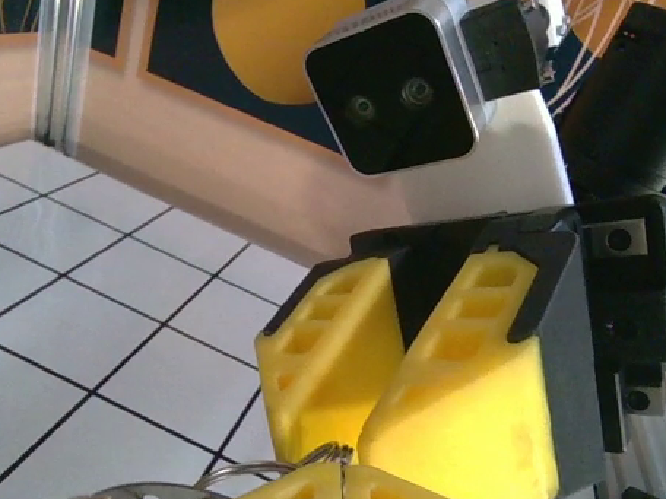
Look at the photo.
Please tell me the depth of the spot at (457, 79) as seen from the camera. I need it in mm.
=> Somewhere near 147 millimetres.
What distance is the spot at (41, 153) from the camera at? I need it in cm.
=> Estimated at 67.2 centimetres.
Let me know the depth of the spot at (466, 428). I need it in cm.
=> Roughly 10.5 centimetres.
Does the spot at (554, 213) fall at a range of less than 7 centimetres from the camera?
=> No
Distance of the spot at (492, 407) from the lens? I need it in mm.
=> I'd estimate 105 millimetres.
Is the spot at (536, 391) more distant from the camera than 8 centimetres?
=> Yes
